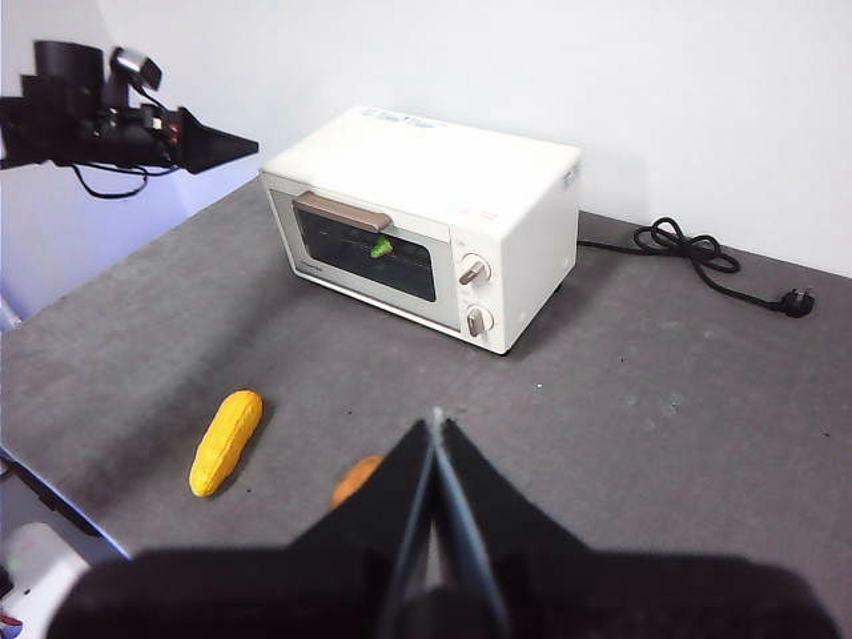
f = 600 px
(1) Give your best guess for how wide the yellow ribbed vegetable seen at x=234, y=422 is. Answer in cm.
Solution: 4 cm
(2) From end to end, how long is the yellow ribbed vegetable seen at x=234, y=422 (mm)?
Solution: 127 mm
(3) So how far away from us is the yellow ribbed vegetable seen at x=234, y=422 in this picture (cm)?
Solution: 68 cm
